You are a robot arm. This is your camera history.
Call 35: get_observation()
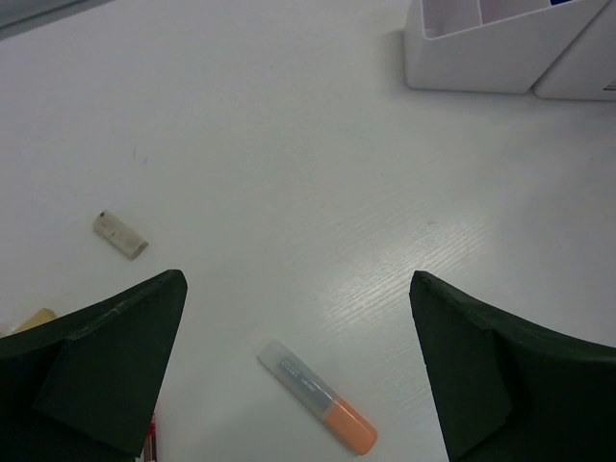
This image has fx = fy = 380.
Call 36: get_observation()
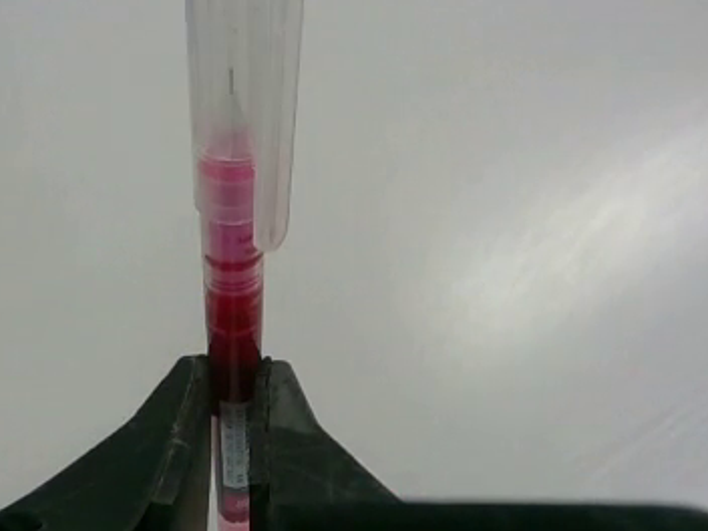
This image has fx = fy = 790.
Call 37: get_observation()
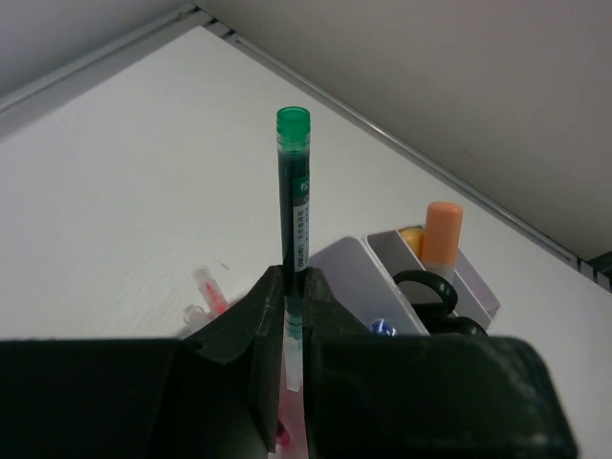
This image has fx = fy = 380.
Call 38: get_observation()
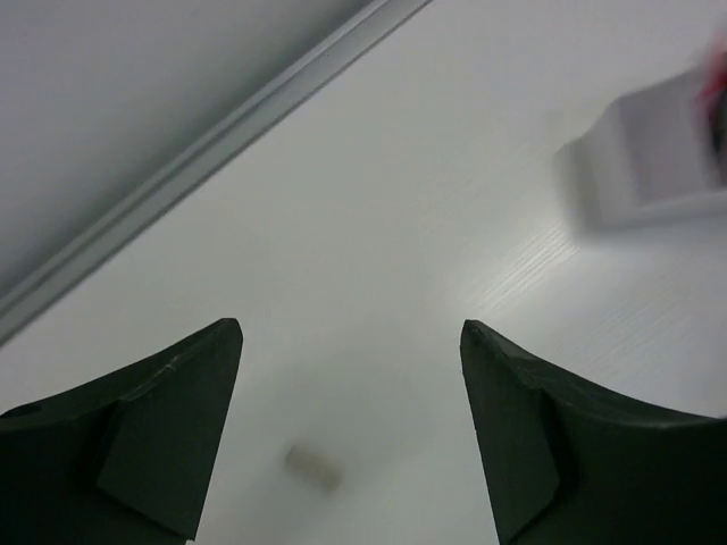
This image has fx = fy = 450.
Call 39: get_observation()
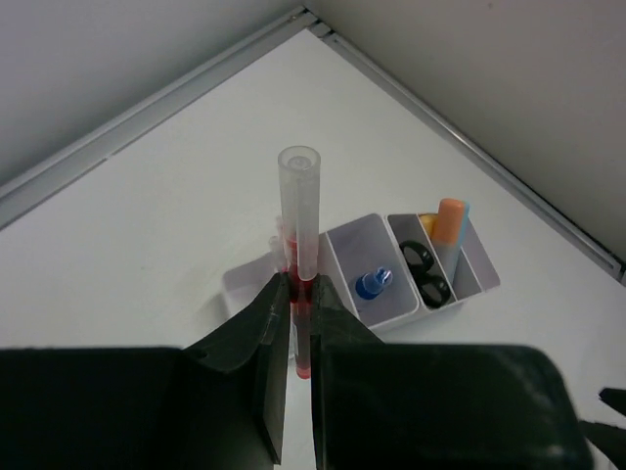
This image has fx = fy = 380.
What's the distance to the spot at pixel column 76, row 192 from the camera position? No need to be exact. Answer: 42 centimeters
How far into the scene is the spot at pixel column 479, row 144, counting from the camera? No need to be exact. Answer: 66 centimeters
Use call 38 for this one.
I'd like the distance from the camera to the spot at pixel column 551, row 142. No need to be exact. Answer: 42 centimeters
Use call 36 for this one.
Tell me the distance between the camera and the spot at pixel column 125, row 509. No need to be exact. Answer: 8 centimeters
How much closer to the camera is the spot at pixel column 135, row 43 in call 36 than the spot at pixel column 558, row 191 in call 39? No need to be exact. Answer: 19 centimeters
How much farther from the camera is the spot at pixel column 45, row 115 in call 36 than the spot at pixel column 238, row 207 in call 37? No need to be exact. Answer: 7 centimeters
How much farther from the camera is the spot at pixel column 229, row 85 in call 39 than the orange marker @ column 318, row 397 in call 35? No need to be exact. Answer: 21 centimeters
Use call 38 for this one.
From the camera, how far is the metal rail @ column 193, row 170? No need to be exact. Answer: 47 centimeters
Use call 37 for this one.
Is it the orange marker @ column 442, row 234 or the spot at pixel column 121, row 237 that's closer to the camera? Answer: The orange marker @ column 442, row 234
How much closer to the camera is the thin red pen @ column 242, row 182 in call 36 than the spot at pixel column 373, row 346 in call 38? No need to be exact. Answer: 30 centimeters
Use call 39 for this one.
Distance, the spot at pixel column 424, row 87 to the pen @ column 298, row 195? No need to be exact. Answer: 62 centimeters
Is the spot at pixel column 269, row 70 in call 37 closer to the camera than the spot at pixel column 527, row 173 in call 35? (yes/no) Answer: No
